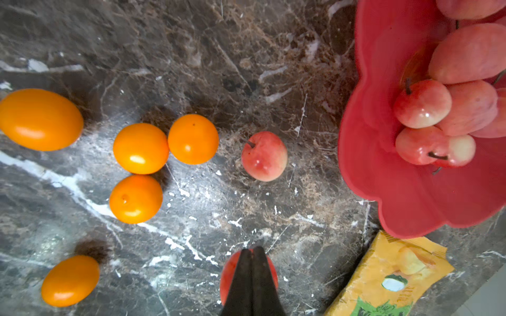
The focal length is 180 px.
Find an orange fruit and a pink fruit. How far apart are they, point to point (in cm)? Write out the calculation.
Orange fruit: at (194, 139), depth ≈ 11.5 cm
Pink fruit: at (264, 157), depth ≈ 12.3 cm
Difference in the image plane ≈ 4.7 cm
Depth difference = 12.3 - 11.5 = 0.8 cm
Straight-line distance = sqrt(difference in the image plane^2 + depth difference^2) = sqrt(4.7^2 + 0.8^2) = 4.8 cm
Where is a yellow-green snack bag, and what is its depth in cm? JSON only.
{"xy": [401, 266], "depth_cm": 22.2}
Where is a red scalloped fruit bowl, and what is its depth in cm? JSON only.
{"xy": [456, 198], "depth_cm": 17.4}
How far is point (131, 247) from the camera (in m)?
0.163
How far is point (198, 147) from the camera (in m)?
0.117
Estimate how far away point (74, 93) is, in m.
0.118
